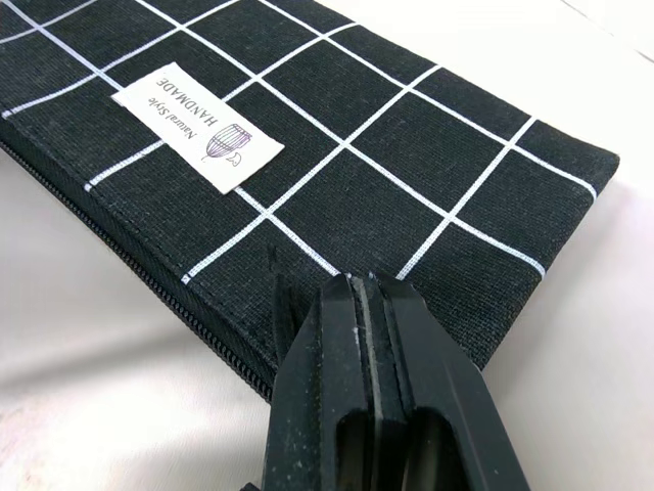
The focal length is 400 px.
Is the spot at (145, 33) farther from the camera than the spot at (110, 324), or is it the other way around?

the spot at (145, 33)

What's the distance from my viewpoint to the spot at (632, 321)?

about 0.121 m

What's the spatial distance between the spot at (281, 331) and the spot at (451, 92)?

about 0.106 m

How far is it from the spot at (145, 33) over to the spot at (632, 321)?

about 0.194 m

Tell me the distance from the viewpoint to the spot at (281, 331).

about 0.094 m

